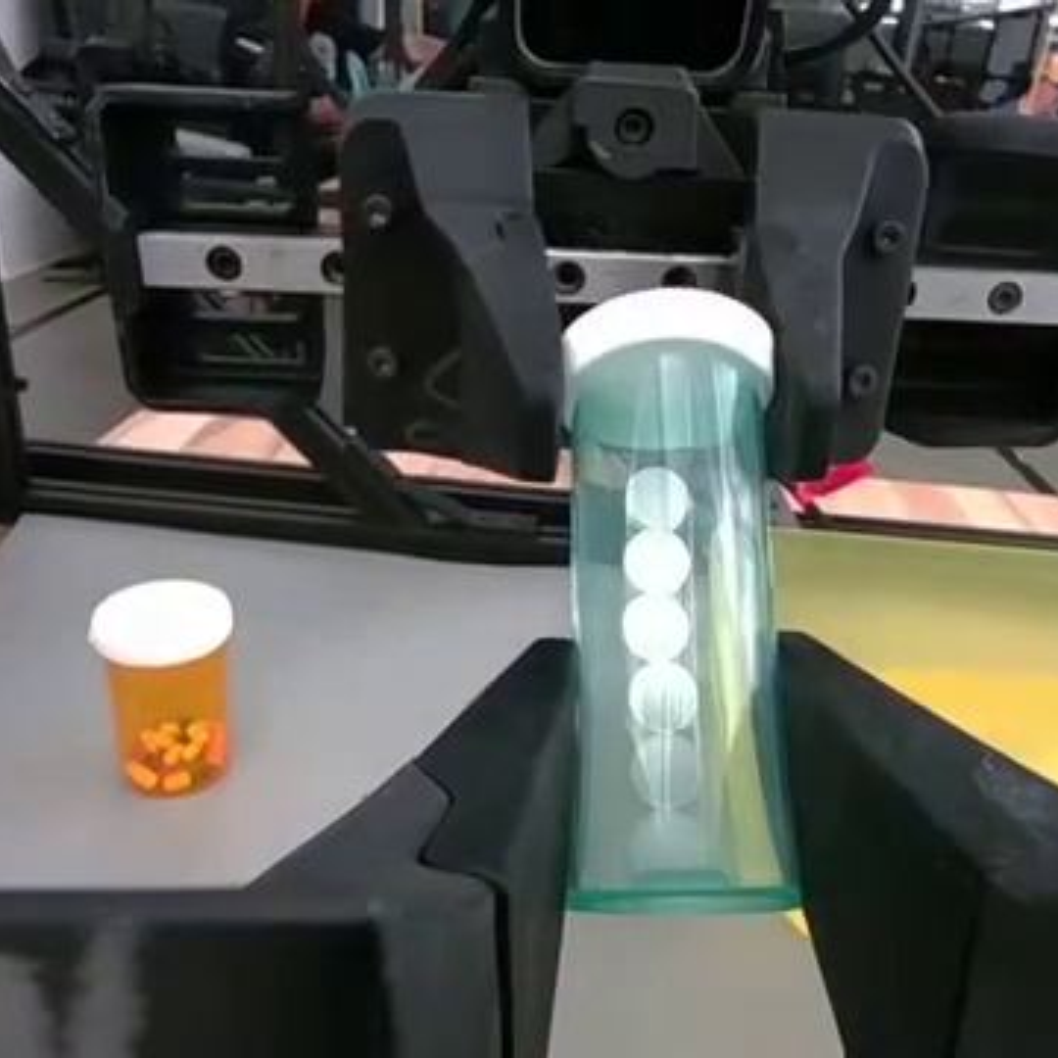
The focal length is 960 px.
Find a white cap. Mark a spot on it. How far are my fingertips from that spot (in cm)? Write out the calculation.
Where the fingertips would meet: pixel (690, 685), depth ≈ 10.9 cm
White cap: pixel (163, 627), depth ≈ 32.4 cm
Ahead = object depth - fingertip depth = 32.4 - 10.9 = 21.5 cm
Right of the fingertips ≈ -15.8 cm
Down from the fingertips ≈ 1.7 cm
Straight-line distance = √(ahead² + right² + down²) = √(21.5² + (-15.8)² + 1.7²) = 26.7 cm
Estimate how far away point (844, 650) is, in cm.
45.5
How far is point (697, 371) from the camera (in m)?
0.10
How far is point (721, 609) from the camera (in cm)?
9.8
